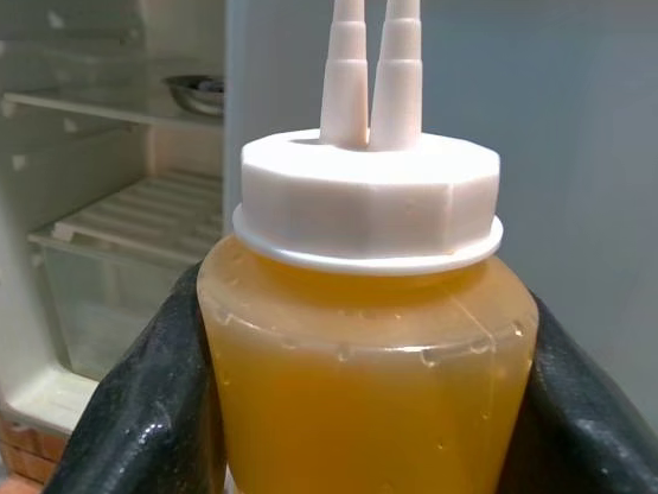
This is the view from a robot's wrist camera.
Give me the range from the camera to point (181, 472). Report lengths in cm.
5.6 cm.
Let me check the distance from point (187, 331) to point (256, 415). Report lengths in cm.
1.4 cm.
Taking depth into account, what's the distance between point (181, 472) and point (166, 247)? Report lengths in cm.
55.0 cm.
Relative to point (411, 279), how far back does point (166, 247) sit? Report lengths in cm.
51.5 cm.
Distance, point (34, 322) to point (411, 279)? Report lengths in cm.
74.0 cm.
